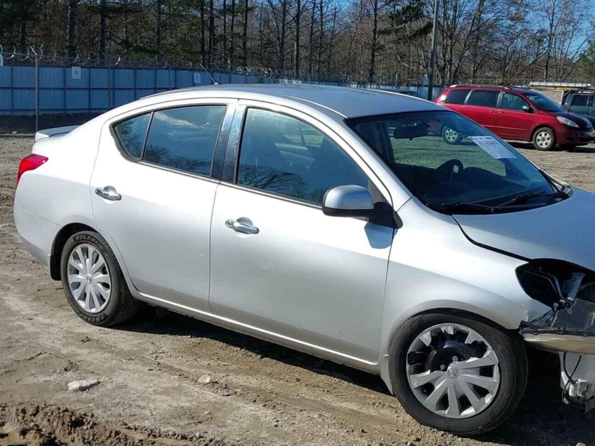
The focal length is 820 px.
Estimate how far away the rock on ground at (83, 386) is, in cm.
482.8
